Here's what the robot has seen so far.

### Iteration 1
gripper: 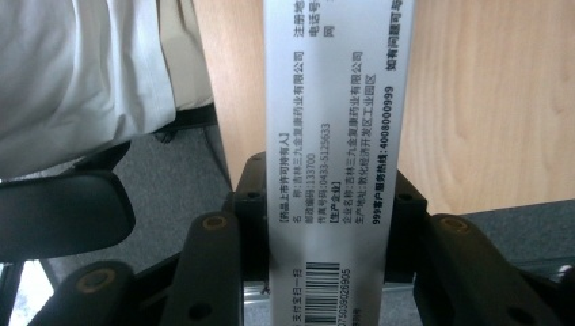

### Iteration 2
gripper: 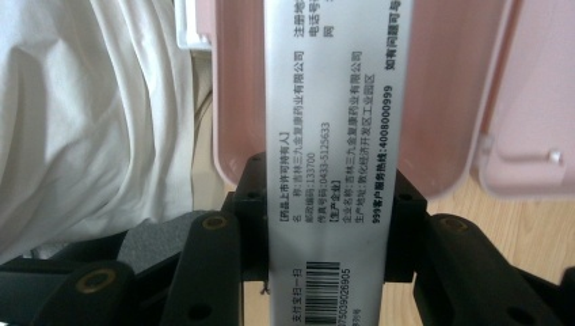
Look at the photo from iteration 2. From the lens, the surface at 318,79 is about six centimetres away.
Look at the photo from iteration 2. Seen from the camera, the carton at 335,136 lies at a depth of six centimetres.
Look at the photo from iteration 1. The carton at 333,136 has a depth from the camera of six centimetres.
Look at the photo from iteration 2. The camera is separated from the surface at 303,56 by six centimetres.
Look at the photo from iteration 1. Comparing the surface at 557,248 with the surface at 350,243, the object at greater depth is the surface at 557,248.
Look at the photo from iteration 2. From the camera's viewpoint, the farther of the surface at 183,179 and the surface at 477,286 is the surface at 183,179.
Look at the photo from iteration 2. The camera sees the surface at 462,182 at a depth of eighteen centimetres.
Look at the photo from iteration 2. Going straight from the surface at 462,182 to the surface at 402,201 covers thirteen centimetres.
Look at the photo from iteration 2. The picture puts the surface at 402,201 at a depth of eight centimetres.
